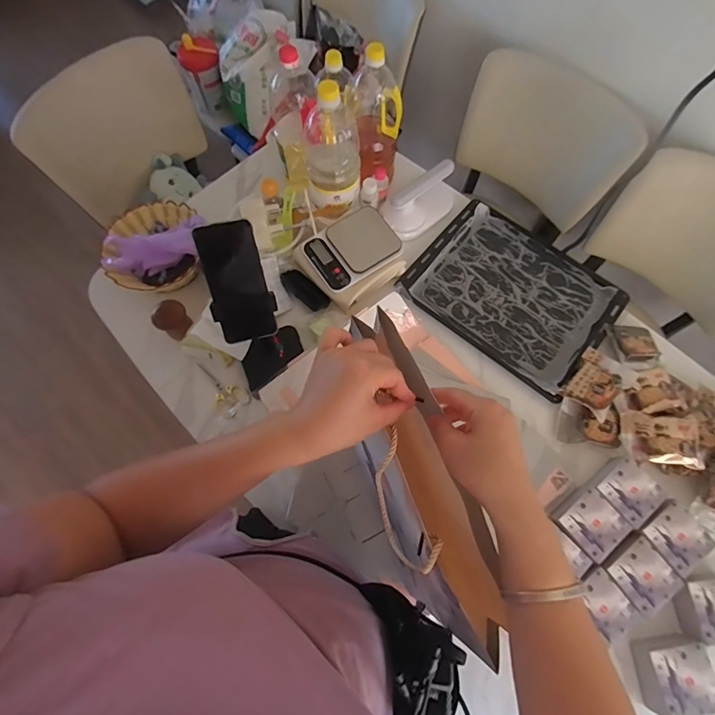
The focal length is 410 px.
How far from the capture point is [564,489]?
0.69 meters

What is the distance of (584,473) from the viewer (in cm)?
73.5

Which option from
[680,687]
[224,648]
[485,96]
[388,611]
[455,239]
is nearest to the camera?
[224,648]

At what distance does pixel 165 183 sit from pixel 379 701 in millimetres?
1253

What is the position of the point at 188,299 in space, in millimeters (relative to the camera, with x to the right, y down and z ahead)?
(-340, -116, 819)

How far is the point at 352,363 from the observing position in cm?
34.9

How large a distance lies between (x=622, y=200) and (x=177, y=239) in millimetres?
1058

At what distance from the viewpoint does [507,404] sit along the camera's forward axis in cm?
75.2

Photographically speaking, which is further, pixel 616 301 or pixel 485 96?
pixel 485 96

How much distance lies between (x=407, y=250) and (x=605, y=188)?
545 mm

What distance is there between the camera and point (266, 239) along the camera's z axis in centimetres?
81.2

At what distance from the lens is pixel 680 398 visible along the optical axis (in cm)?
73.9

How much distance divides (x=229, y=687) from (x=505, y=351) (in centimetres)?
70.2

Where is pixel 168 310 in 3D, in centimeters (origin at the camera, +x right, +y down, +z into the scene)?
(-34.5, -8.5, 74.1)

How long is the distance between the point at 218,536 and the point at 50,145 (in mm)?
1002

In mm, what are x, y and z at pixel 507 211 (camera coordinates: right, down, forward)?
(491, -477, 1335)

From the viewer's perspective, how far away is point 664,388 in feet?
2.33

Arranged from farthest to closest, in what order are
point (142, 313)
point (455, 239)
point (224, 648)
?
point (455, 239)
point (142, 313)
point (224, 648)

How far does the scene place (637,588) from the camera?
61.1 centimetres

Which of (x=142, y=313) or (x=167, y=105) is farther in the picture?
(x=167, y=105)

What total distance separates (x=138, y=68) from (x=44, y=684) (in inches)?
48.03

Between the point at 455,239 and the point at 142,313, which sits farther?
the point at 455,239

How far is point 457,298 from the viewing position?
0.83 m
